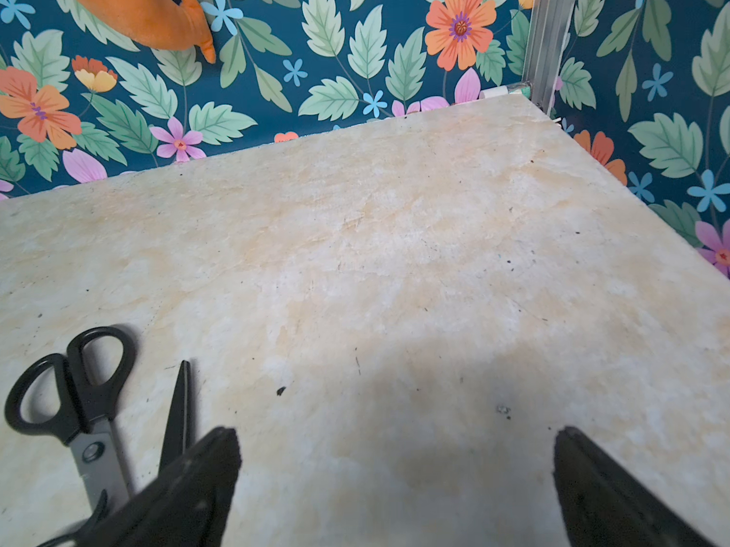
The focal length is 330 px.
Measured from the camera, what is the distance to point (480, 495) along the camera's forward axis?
0.503 feet

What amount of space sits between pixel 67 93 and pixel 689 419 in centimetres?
61.1

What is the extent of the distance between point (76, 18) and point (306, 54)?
23.0 cm

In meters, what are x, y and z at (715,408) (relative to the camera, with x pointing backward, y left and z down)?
(-0.158, -0.179, 0.064)

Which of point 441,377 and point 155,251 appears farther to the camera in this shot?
point 155,251

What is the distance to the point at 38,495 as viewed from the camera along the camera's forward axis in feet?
0.624

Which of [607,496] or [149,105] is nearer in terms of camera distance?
[607,496]

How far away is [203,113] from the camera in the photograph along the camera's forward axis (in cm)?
40.9

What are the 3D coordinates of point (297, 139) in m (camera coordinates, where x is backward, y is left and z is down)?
(-0.406, 0.082, -0.157)

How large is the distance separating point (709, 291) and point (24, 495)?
1.375 ft

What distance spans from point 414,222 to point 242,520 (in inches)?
8.57

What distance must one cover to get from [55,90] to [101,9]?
0.171 metres

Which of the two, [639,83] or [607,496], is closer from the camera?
[607,496]

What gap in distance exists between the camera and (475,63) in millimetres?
387

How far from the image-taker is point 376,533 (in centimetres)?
15.2

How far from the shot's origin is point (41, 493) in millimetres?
191

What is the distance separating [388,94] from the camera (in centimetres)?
40.6

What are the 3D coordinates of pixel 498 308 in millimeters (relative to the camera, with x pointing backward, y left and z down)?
(-215, -90, 21)

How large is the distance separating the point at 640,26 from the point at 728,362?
0.306 meters

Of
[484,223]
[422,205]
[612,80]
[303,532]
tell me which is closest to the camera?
[303,532]

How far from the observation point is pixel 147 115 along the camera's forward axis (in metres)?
0.408

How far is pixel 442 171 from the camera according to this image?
1.058 feet

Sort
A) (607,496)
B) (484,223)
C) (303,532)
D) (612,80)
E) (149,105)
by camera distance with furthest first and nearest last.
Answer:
(149,105)
(612,80)
(484,223)
(303,532)
(607,496)
